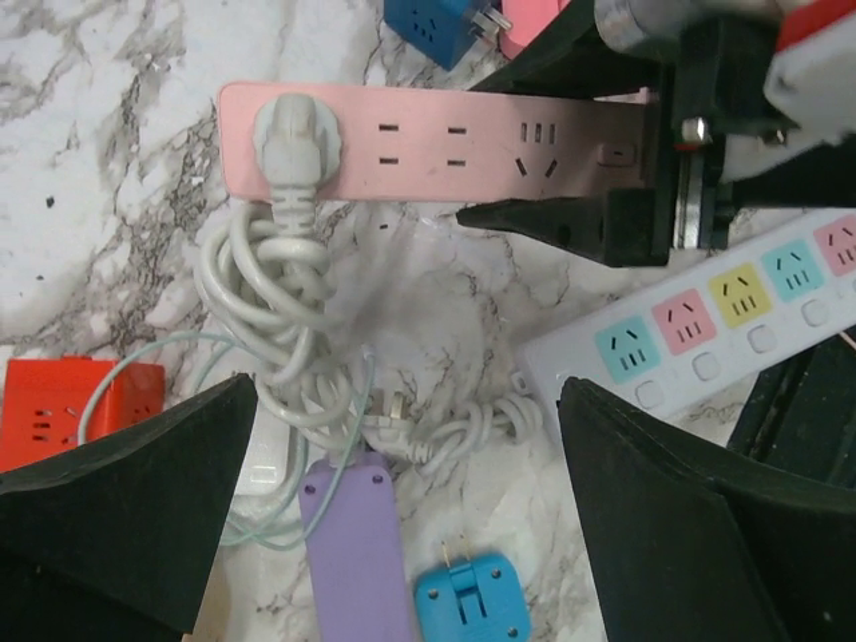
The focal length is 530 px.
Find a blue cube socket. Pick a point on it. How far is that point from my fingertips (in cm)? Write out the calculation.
Where the fingertips would meet: pixel (409, 393), depth ≈ 14.9 cm
Blue cube socket: pixel (629, 351), depth ≈ 32.4 cm
Forward = object depth − fingertip depth = 32.4 − 14.9 = 17.5 cm
Right of the fingertips ≈ 12.9 cm
Down from the fingertips ≈ -0.4 cm
Total distance = √(forward² + right² + down²) = √(17.5² + 12.9² + (-0.4)²) = 21.7 cm
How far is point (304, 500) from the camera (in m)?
0.30
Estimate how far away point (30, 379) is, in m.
0.27
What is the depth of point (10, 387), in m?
0.27
